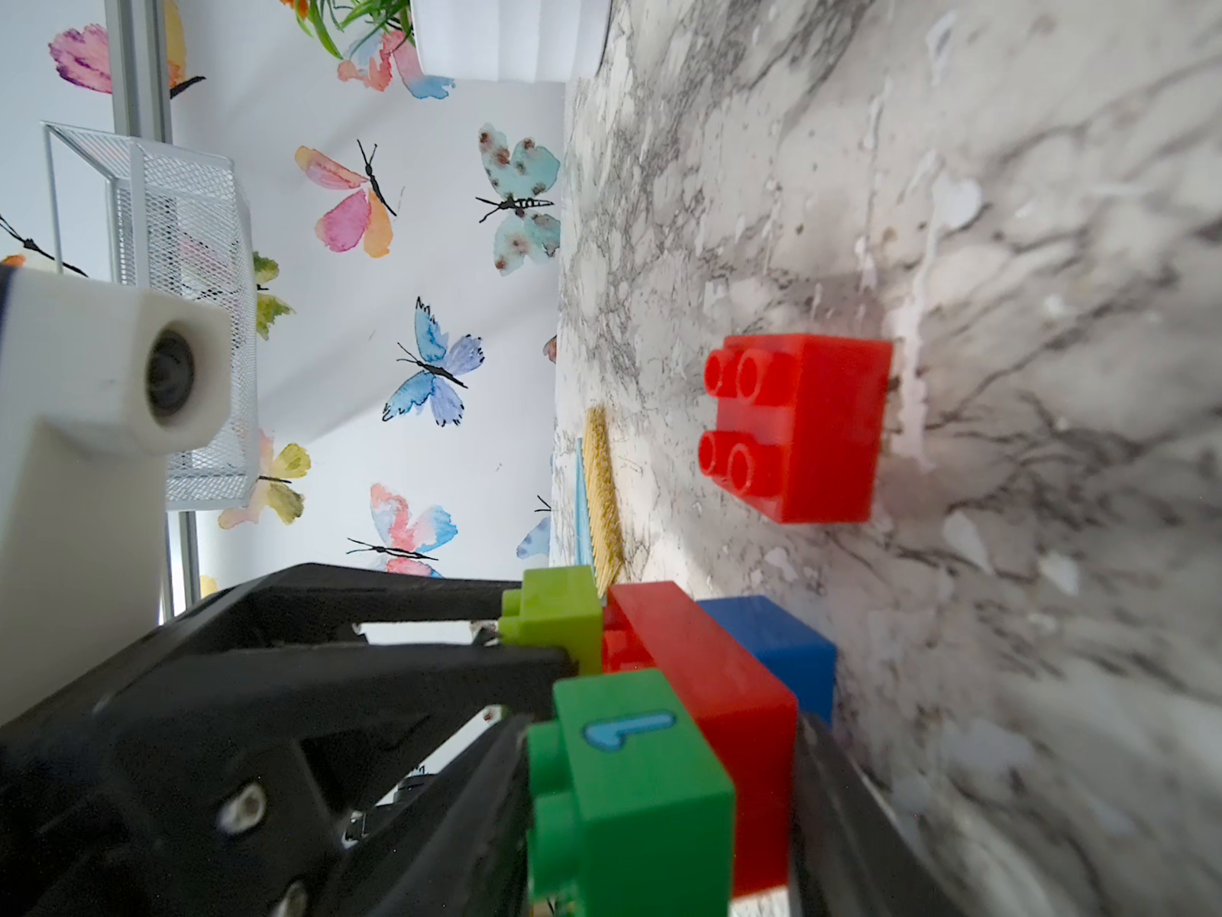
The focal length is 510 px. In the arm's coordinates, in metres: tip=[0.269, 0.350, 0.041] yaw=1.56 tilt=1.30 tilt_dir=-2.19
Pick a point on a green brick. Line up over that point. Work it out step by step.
Green brick: pixel (629, 845)
Spot straight below the gripper: (654, 748)
Offset right in the picture ≈ 0.032 m (measured in the arm's xy plane; from this camera angle, the point appears left of the landing spot)
Offset up in the picture ≈ 0.003 m
Picture right, in the arm's axes = (cos(yaw), sin(yaw)) = (cos(1.56), sin(1.56)) = (0.011, 1.000)
Picture up, in the arm's axes = (-sin(yaw), cos(yaw)) = (-1.000, 0.011)
Move = offset right × picture right + offset up × picture up = 0.032 × (0.011, 1.000) + 0.003 × (-1.000, 0.011) = (-0.003, 0.032) m
New position = tip + move = (0.269, 0.350) + (-0.003, 0.032) = (0.266, 0.382) m
Length of the move = √((-0.003)² + 0.032²) = 0.032 m
Lined up to begin with (within 0.02 m)? 0.032 ≥ 0.02, so no
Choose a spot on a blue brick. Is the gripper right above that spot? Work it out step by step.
Blue brick: pixel (793, 651)
Spot straight below the gripper: (654, 748)
Offset right in the picture ≈ 0.002 m
Offset up in the picture ≈ 0.015 m
Picture right, in the arm's axes = (cos(yaw), sin(yaw)) = (cos(1.56), sin(1.56)) = (0.011, 1.000)
Picture up, in the arm's axes = (-sin(yaw), cos(yaw)) = (-1.000, 0.011)
Move = offset right × picture right + offset up × picture up = 0.002 × (0.011, 1.000) + 0.015 × (-1.000, 0.011) = (-0.015, 0.002) m
New position = tip + move = (0.269, 0.350) + (-0.015, 0.002) = (0.254, 0.352) m
Length of the move = √((-0.015)² + 0.002²) = 0.015 m
Lined up (within 0.02 m)? 0.015 < 0.02, so yes
